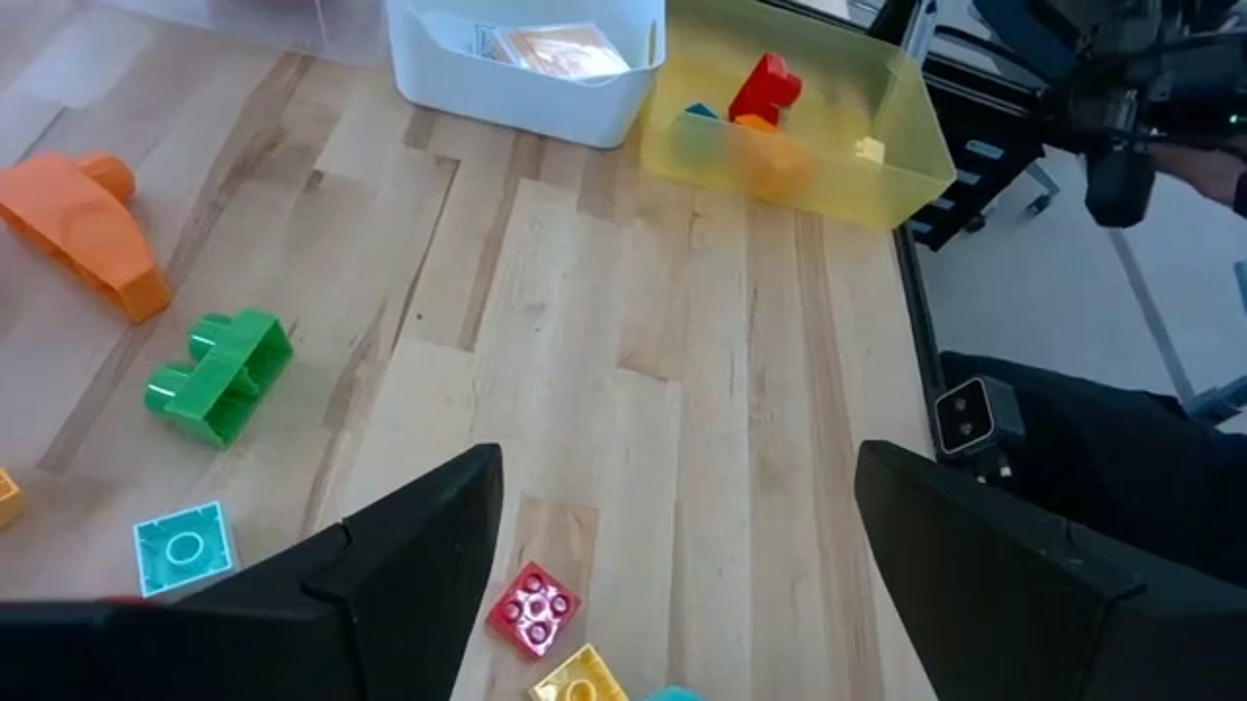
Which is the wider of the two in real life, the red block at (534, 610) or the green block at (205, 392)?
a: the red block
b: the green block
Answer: b
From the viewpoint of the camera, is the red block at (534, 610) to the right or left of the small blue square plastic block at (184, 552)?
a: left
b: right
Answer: b
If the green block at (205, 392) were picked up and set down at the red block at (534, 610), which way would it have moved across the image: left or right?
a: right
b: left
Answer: a
